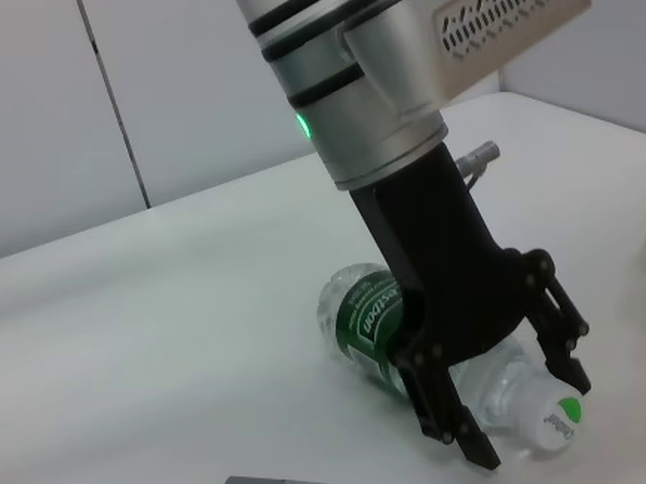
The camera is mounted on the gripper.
Measured from the camera, the closer of the point at 606,403 and the point at 593,251 is the point at 606,403.
Of the point at 348,327 and the white-and-green cap seen at 560,420, the one nearer the lens is the white-and-green cap seen at 560,420.
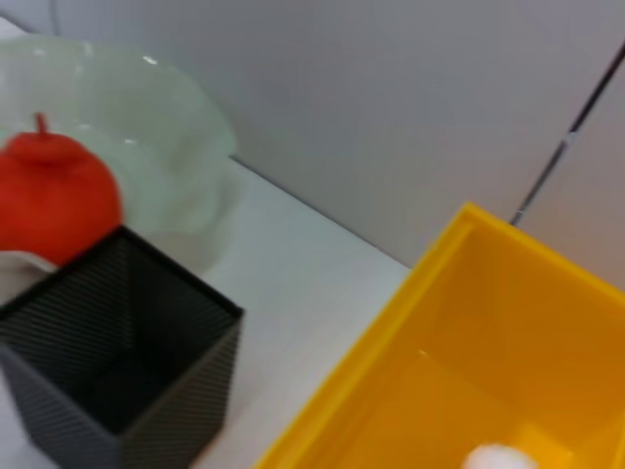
Measured from the camera, the closer of the holder seen at 108,392 and the point at 188,218 is the holder seen at 108,392.
Of the point at 290,129 and the point at 562,97, the one nearer the lens is the point at 562,97.
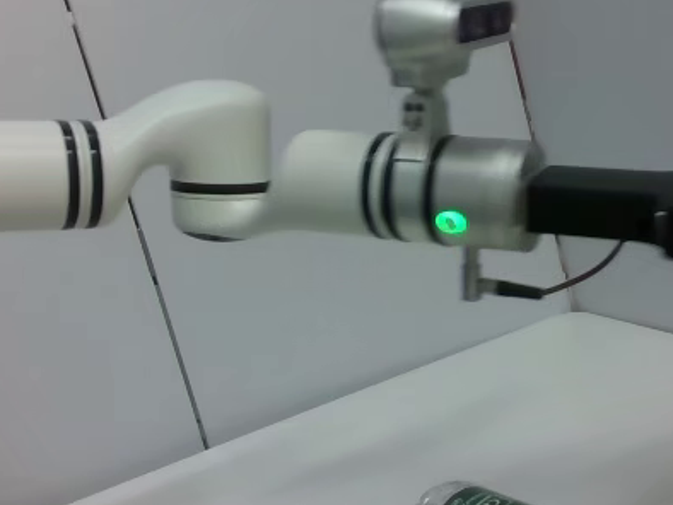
Measured from the camera, the closer of the point at 91,473 and the point at 380,162 is the point at 380,162.
Of the point at 655,31 and the point at 407,381, the one nearer the lens is the point at 655,31.
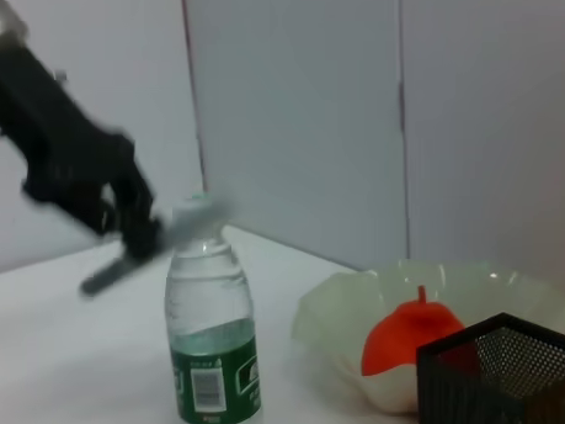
Measured from the camera, the closer of the bottle seen at 212,360 and the point at 465,74 is the bottle seen at 212,360.
Of the point at 467,289 and the art knife seen at 164,240, the one nearer the lens is the art knife seen at 164,240.
